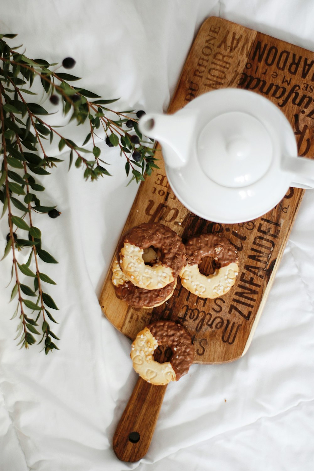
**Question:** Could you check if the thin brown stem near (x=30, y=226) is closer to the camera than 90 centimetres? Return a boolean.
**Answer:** True

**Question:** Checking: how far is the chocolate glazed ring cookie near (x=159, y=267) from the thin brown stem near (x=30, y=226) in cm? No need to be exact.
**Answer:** 14

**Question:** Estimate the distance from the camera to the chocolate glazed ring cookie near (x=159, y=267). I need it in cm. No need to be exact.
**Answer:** 58

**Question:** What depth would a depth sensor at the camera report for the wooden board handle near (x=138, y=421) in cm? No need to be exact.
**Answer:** 60

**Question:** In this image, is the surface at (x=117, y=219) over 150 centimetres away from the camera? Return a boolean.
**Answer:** False

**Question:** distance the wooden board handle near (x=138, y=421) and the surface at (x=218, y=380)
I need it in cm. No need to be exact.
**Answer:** 10

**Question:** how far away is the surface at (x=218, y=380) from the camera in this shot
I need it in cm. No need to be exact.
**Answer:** 62

